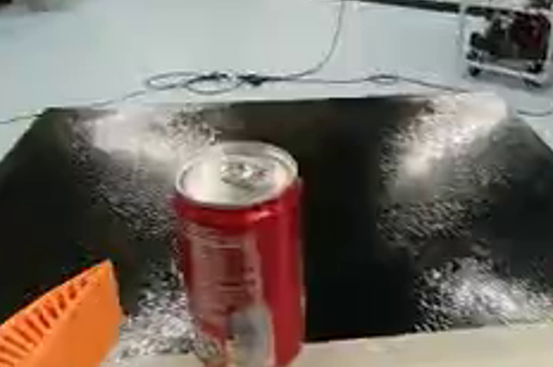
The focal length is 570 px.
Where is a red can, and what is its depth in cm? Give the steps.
Position in the image: (241, 268)
Endpoints: (178, 261), (300, 258)
Apparent size = sqrt((300 - 178)**2 + (261 - 258)**2) = 122 px
Physical size ~ 5.5 cm
Distance = focal length * physical size / apparent size = 570 * 5.5 / 122 = 25.7 cm
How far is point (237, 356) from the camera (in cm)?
27.4
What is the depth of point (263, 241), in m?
0.253
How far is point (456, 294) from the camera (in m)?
0.337
